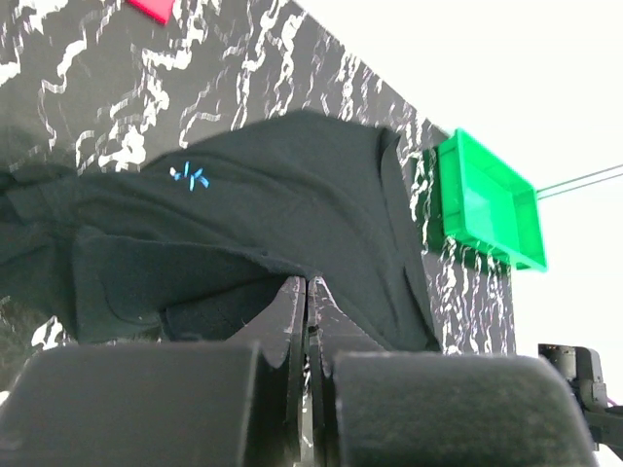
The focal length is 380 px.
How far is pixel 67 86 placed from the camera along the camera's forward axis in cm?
38.5

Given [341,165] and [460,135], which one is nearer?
[341,165]

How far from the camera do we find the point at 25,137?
1.149 feet

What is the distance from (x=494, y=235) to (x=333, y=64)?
0.557 metres

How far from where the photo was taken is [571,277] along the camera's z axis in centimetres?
88.1

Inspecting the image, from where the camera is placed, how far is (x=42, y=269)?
333mm

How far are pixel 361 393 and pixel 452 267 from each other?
78.1 centimetres

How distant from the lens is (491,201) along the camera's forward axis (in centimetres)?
94.8

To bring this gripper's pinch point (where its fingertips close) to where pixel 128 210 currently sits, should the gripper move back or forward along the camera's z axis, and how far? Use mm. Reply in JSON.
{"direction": "forward", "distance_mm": 244}

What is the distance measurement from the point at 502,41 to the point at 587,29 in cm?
12.5

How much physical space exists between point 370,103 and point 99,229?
53.4 cm

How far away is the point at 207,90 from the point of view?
49.3cm

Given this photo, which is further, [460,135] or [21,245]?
[460,135]

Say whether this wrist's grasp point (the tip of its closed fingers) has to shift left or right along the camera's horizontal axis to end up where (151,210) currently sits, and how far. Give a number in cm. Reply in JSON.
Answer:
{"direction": "left", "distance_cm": 17.2}

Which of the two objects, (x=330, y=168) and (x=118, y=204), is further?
(x=330, y=168)

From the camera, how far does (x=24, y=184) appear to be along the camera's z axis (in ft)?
1.116

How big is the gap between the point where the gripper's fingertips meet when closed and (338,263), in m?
0.419

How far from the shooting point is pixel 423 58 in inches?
28.28

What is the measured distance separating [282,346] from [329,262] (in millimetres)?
477

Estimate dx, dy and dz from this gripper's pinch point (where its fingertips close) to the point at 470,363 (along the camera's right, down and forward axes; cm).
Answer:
(1.6, -0.8, -11.5)

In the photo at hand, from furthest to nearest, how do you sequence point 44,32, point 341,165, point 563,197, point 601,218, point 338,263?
1. point 563,197
2. point 601,218
3. point 341,165
4. point 338,263
5. point 44,32

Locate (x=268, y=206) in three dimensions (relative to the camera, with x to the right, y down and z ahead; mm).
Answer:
(-60, -41, 509)

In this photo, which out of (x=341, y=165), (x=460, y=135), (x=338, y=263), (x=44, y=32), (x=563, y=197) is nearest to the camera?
(x=44, y=32)

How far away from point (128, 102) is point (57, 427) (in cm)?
46.4

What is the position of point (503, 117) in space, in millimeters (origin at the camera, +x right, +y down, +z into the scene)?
(412, -259, 813)

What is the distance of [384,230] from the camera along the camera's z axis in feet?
2.143

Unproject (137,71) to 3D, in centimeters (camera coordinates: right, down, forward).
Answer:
(-20.4, -19.3, 43.8)
